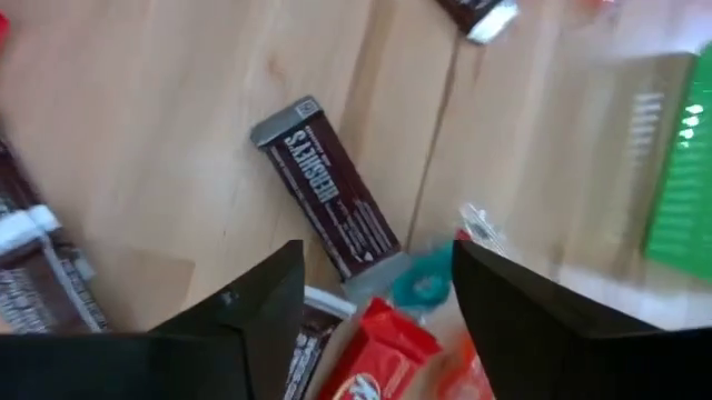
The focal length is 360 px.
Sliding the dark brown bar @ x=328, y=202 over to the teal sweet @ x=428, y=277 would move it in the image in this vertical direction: down.
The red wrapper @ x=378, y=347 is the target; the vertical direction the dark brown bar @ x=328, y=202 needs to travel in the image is down.
